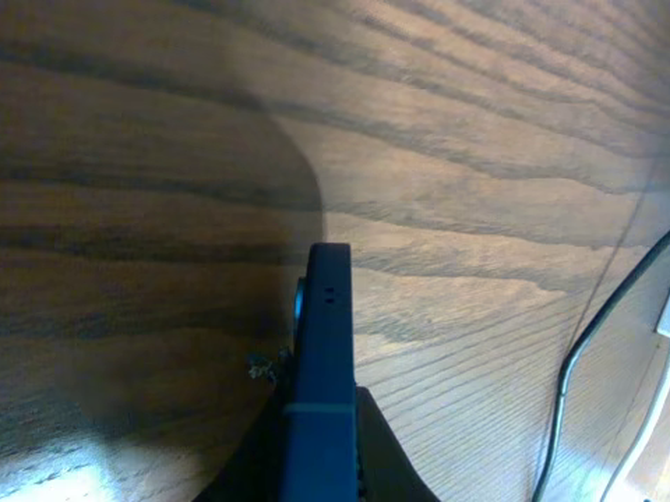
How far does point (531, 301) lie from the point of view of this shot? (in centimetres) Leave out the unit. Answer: 18.6
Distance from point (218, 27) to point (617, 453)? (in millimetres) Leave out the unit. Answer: 510
